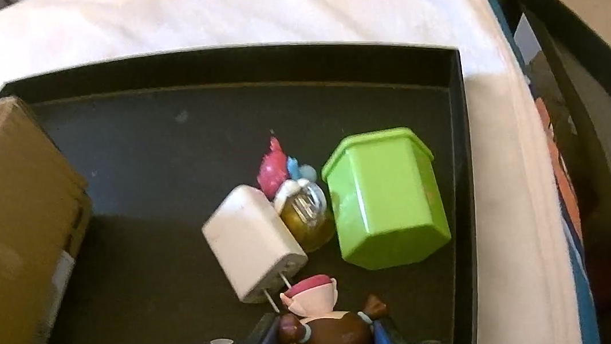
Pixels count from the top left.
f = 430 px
Do you know how wide the green cube is? Use centimeters. Format: JSON
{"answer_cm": 5.0}
Please tell me whether the black tray or the white block is farther from the camera. Format: JSON
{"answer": "black tray"}
Quick one: depth of the green cube? Use centimeters. Format: JSON
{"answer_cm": 18.1}
